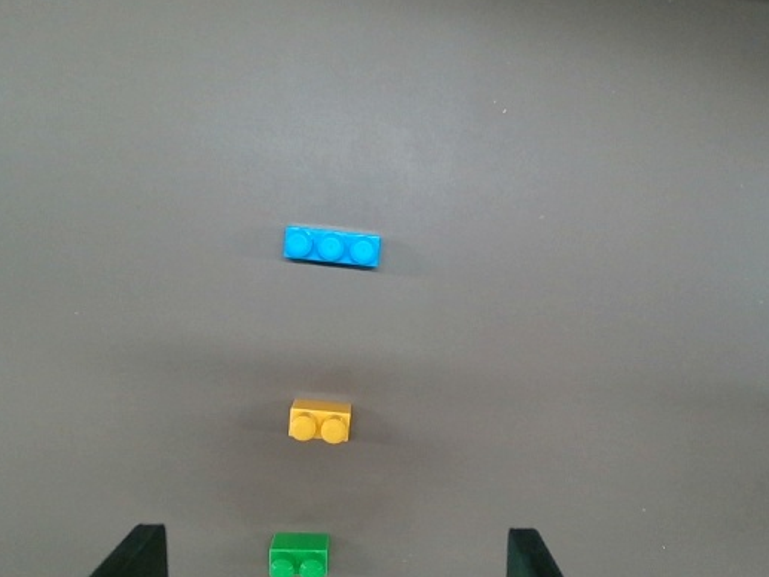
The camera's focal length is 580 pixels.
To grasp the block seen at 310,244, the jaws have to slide left.
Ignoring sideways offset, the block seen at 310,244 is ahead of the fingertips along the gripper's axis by 41.2 centimeters.
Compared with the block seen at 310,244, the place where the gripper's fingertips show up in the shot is lower.
